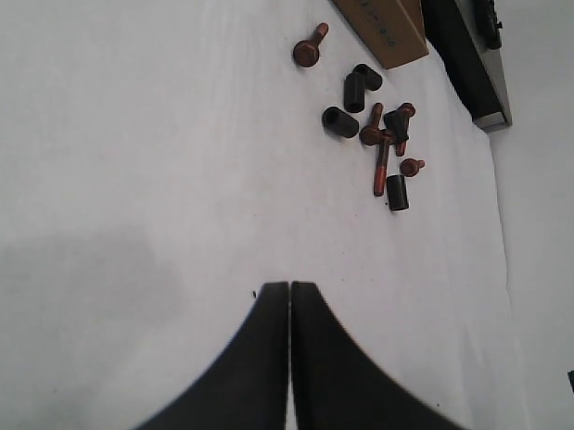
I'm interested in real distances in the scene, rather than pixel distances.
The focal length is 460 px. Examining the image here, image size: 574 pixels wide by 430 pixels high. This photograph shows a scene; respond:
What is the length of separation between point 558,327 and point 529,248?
5.84 inches

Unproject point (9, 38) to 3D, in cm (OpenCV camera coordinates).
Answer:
(-10.8, -6.9, 17.6)

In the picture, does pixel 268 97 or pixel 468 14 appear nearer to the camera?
pixel 268 97

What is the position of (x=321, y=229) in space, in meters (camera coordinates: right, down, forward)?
(0.026, 0.011, 0.348)

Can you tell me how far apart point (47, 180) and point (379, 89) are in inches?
15.92

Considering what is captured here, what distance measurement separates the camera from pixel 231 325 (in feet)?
0.821

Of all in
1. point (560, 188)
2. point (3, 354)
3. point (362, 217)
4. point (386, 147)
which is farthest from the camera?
point (560, 188)

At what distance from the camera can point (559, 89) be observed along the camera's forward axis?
0.958m

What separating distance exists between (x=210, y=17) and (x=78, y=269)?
0.177 metres

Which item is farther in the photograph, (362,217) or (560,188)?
(560,188)

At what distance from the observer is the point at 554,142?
0.924 meters

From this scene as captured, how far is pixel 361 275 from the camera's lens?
387mm

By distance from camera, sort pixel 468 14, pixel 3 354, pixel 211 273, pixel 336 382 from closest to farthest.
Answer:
pixel 336 382 < pixel 3 354 < pixel 211 273 < pixel 468 14

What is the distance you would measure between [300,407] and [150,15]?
0.218 meters

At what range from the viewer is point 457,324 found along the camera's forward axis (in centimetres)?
58.0

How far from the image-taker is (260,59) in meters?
0.318

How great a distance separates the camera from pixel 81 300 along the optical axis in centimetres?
18.4

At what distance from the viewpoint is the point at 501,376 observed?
712mm

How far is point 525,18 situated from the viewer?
1.070m

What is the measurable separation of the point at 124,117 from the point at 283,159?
129 millimetres

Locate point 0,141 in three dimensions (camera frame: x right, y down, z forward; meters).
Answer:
(-0.105, -0.027, 0.168)

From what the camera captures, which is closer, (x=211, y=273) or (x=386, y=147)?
(x=211, y=273)
